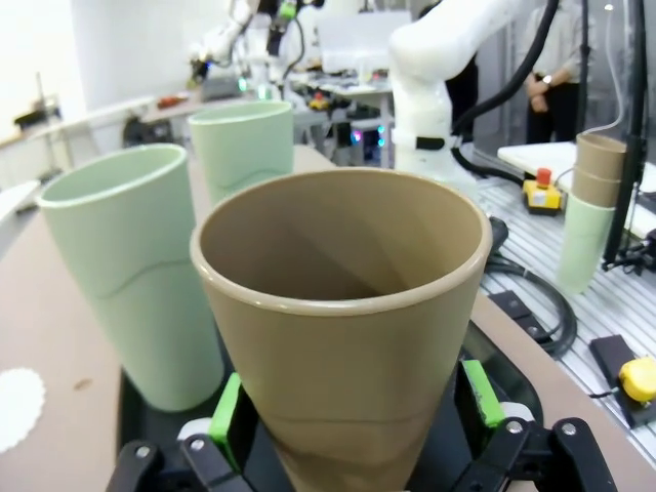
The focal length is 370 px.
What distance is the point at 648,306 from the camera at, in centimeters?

~46 cm

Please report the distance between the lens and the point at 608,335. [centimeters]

~43 cm

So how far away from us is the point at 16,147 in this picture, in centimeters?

~253 cm

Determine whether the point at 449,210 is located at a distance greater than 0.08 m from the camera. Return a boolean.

true

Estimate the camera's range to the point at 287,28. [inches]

~25 in

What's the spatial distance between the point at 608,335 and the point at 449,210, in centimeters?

~50 cm

